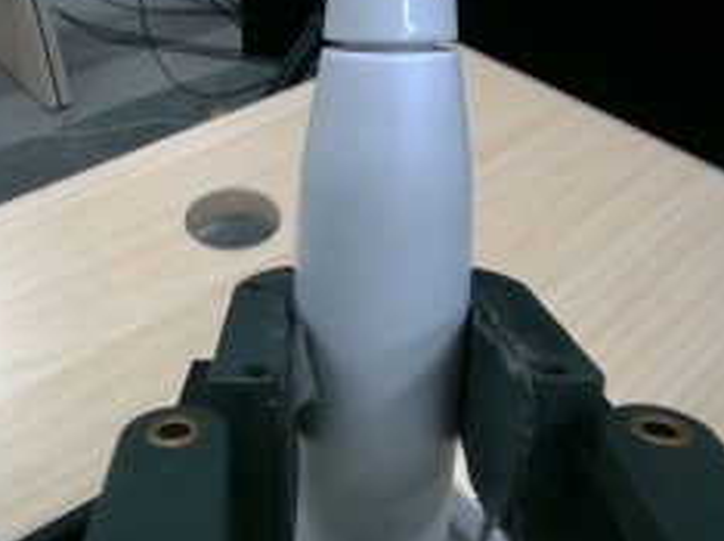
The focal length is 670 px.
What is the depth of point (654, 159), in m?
0.396
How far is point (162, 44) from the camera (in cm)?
182.7
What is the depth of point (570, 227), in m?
0.349
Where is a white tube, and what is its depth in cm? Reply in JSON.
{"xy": [382, 270], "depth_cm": 8.7}
